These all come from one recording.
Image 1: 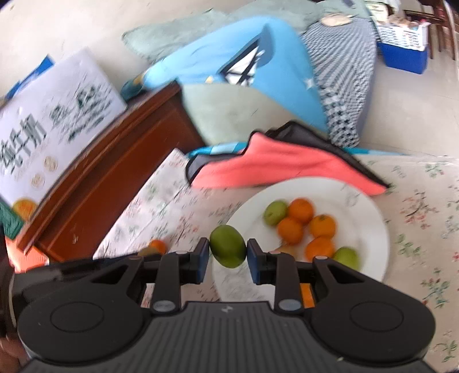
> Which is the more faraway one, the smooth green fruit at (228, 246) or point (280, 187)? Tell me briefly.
Point (280, 187) is the more distant one.
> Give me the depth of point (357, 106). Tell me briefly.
That's 21.4 inches.
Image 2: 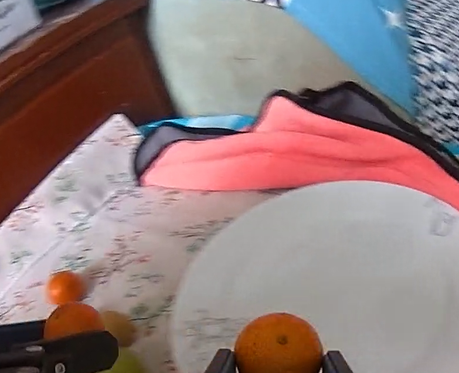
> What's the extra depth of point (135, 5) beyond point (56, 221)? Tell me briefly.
Estimated 2.5 inches.
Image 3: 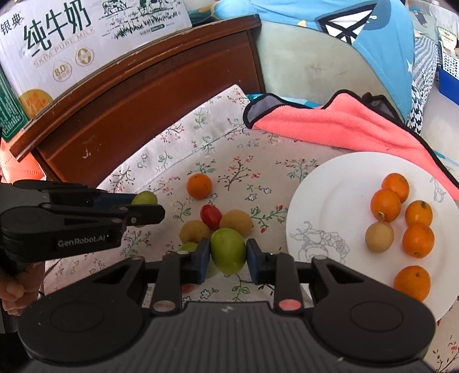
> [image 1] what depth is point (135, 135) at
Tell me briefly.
15.8 inches, roughly.
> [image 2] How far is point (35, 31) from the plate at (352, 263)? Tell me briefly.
Best guess: 17.3 inches.
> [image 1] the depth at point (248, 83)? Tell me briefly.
13.0 inches from the camera.
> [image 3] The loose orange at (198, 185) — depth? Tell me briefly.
I'd say 9.5 inches.
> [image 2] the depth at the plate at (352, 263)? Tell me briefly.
I'd estimate 10.6 inches.
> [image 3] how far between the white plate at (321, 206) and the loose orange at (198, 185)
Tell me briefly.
Just about 5.3 inches.
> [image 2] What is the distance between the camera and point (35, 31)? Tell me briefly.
Roughly 18.2 inches.
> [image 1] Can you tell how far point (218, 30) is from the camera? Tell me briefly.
About 11.6 inches.
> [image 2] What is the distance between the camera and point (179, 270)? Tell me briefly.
I'd estimate 12.6 inches.
